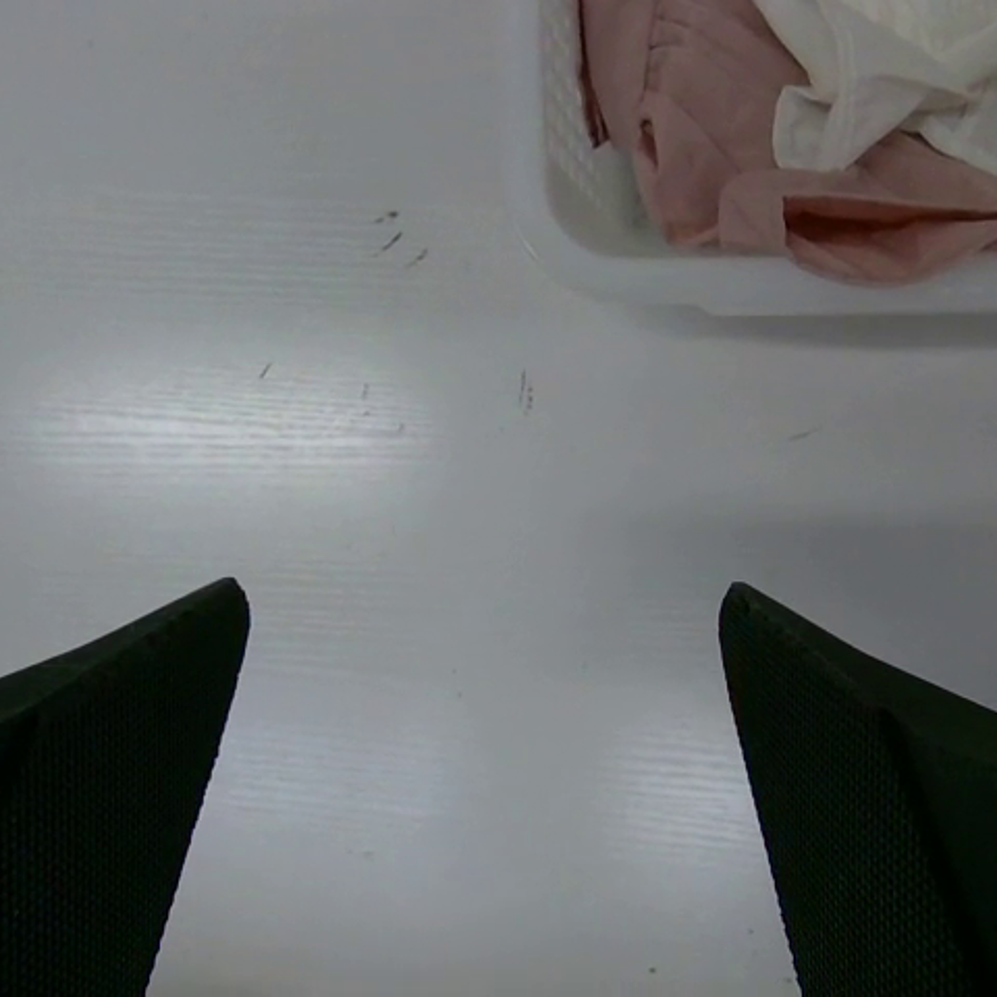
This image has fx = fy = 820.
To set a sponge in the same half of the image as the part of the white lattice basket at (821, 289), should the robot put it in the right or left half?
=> Right.
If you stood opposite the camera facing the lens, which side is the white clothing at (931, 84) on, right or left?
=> Left.
